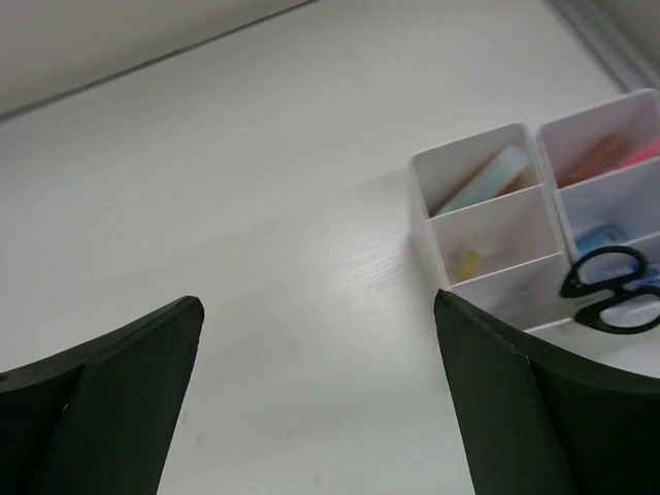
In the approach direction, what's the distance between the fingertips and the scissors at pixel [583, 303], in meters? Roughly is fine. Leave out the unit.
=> 0.09
